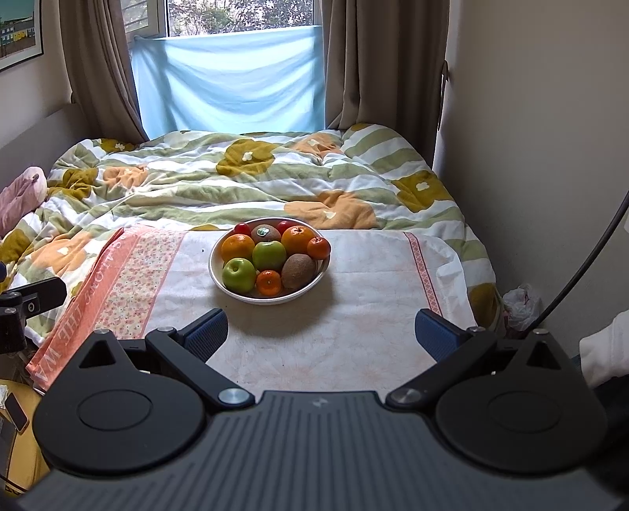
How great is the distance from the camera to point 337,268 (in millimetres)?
501

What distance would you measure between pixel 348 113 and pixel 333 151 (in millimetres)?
226

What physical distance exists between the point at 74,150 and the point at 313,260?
4.874ft

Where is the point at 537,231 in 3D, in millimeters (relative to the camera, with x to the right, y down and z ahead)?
(691, -36, 736)

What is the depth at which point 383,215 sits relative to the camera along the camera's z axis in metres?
0.905

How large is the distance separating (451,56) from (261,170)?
109.2cm

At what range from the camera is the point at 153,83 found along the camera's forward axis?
1.378 metres

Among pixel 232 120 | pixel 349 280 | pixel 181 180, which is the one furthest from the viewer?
pixel 232 120

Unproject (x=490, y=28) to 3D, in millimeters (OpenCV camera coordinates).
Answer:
(682, -853, 770)

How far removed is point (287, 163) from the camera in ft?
3.451

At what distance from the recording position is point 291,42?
4.296 feet

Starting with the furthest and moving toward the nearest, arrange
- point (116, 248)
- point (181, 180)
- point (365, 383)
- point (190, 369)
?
point (181, 180) → point (116, 248) → point (365, 383) → point (190, 369)

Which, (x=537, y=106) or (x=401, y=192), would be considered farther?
(x=401, y=192)

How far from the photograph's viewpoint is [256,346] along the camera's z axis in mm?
383

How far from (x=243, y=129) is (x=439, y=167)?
1.135m

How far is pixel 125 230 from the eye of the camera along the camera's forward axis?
0.581 metres

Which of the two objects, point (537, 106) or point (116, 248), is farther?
point (537, 106)

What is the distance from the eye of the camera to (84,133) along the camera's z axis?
4.103 ft

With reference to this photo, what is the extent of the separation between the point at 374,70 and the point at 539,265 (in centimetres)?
106.2

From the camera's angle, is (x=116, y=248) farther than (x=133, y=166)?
No

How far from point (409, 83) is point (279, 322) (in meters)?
1.365

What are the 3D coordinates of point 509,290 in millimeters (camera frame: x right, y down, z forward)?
(686, 171, 884)

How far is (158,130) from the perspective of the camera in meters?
1.570
